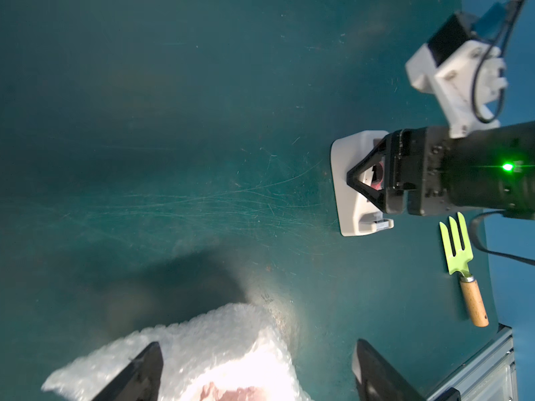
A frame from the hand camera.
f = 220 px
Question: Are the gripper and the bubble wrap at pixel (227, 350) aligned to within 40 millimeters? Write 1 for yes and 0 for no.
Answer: 0

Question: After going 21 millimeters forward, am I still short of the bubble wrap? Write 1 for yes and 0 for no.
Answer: 1

